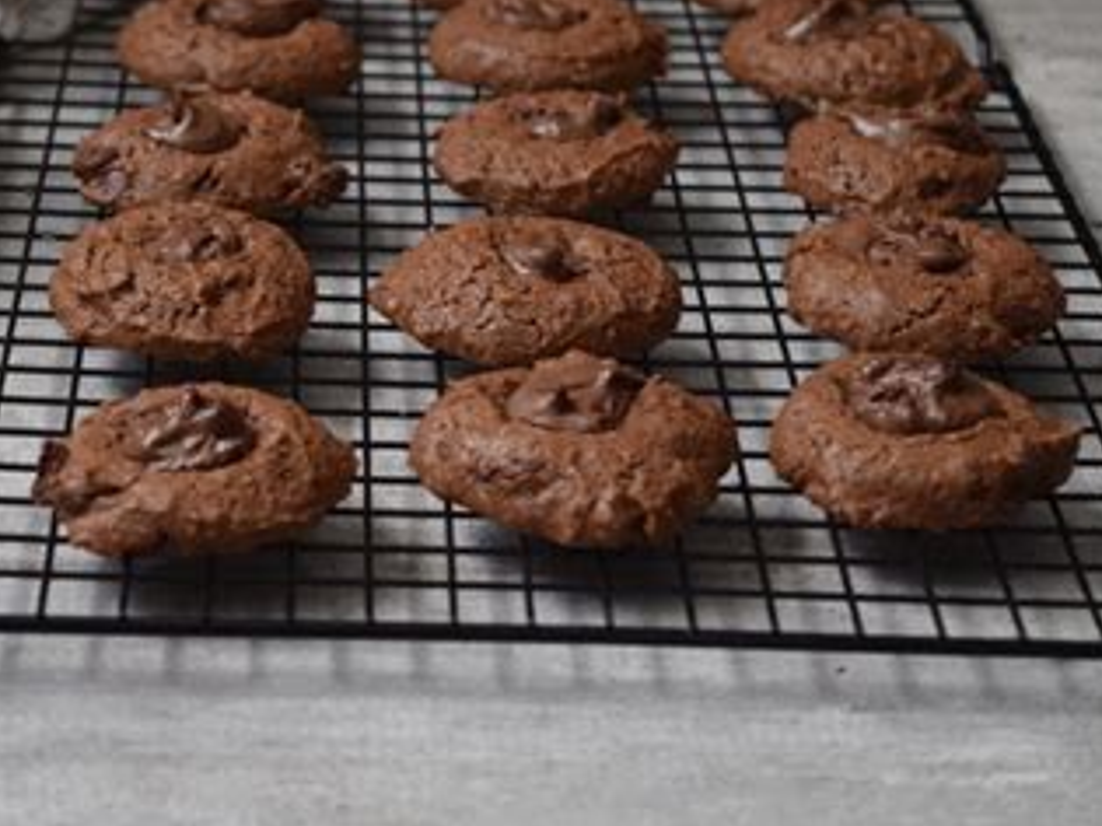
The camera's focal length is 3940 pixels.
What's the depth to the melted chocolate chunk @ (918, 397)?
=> Around 95.7 cm.
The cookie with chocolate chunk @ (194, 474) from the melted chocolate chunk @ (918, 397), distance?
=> Around 17.8 cm.
